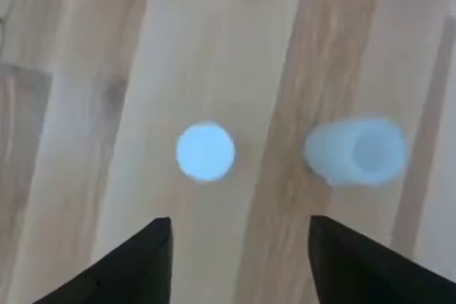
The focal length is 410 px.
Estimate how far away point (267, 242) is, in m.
0.253
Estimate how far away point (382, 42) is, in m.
0.248
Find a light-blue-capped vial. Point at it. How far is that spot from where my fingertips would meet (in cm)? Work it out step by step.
Where the fingertips would meet: at (240, 236), depth ≈ 11.0 cm
Light-blue-capped vial: at (205, 150), depth ≈ 18.5 cm
Forward = object depth - fingertip depth = 18.5 - 11.0 = 7.5 cm
Right of the fingertips ≈ -0.9 cm
Down from the fingertips ≈ -2.5 cm
Total distance = √(forward² + right² + down²) = √(7.5² + (-0.9)² + (-2.5)²) = 8.0 cm
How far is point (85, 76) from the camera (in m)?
0.242
